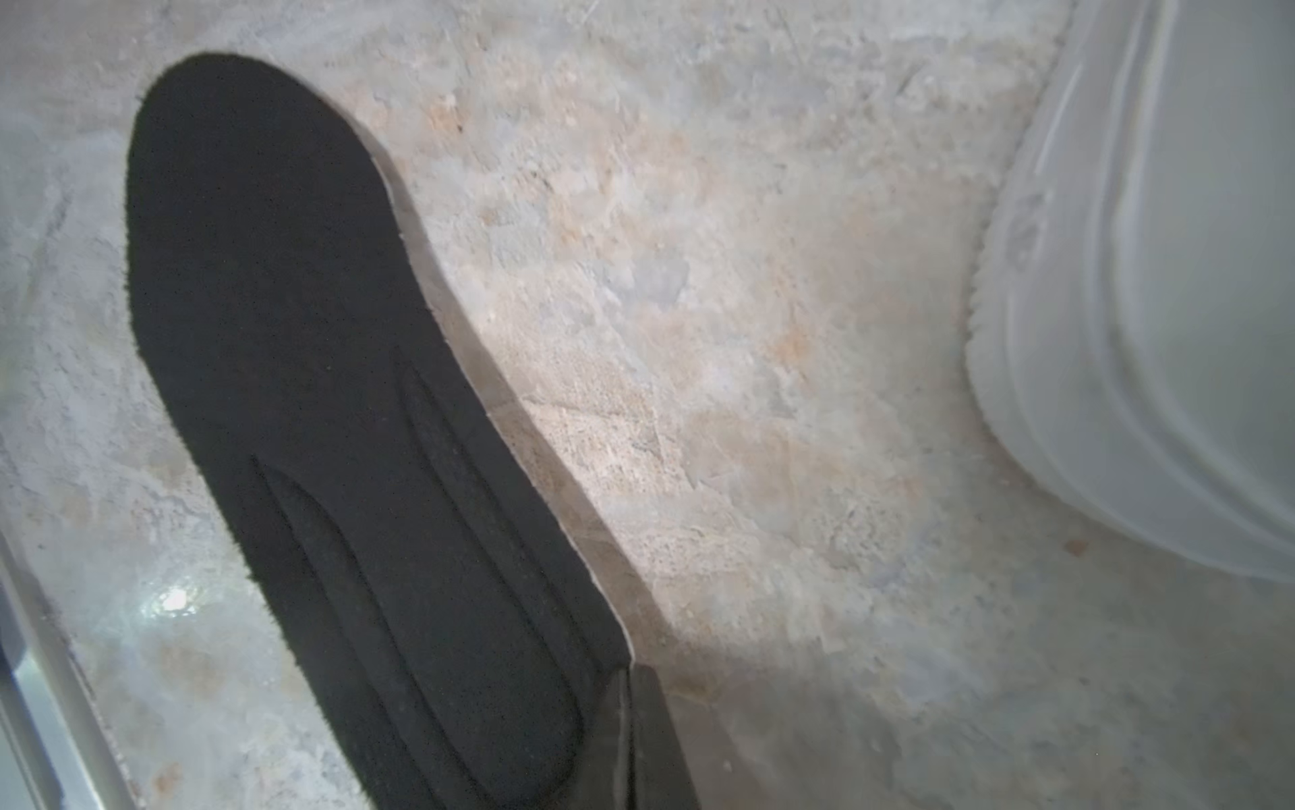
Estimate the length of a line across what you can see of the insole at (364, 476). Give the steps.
Real size ≈ 7.2 cm
Endpoints: (239, 546), (484, 411)
Apparent size = √((484 − 239)² + (546 − 411)²) = 280 px
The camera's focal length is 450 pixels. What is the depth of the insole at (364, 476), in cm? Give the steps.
Distance = focal length × real size / apparent size = 450 × 7.2 / 280 = 11.6 cm
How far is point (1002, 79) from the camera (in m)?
0.110
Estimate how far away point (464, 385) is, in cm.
11.8
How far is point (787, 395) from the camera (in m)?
0.108
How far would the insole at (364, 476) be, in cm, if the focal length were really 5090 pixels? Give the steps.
Distance = focal length × real size / apparent size = 5090 × 7.2 / 280 = 130.9 cm
